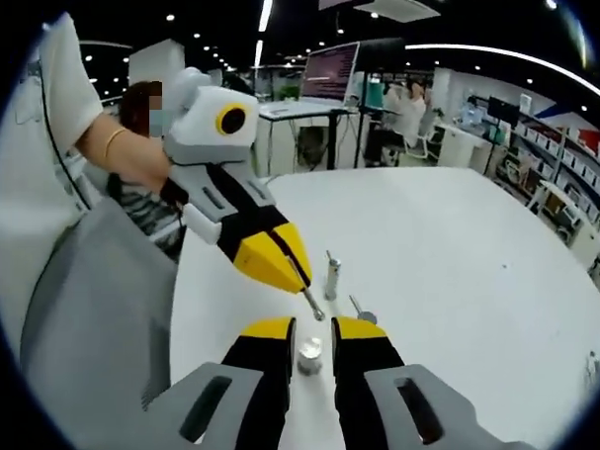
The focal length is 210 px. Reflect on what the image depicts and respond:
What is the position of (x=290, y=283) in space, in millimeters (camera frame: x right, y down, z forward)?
(-6, 37, 129)

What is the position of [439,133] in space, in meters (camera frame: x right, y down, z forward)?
(2.332, -1.558, 2.705)

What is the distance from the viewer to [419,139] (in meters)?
1.912

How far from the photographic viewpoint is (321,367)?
0.183 m

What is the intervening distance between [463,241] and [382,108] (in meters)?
1.645

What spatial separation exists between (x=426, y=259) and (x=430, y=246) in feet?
0.132

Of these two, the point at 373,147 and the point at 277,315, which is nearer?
the point at 277,315

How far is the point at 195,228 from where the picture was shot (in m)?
0.133

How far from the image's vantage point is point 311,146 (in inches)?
90.22

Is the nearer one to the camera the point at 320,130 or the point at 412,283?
the point at 412,283

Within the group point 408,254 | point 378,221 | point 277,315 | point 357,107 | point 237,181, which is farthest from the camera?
point 357,107

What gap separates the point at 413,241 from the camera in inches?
13.54

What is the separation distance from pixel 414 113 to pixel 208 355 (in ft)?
8.001

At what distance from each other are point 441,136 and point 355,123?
6.692 feet

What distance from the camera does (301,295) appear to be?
0.859 ft

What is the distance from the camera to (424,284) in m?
0.266

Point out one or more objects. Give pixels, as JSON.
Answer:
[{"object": "thin cotter pin", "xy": [307, 292]}]

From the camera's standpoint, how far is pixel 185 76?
116 millimetres
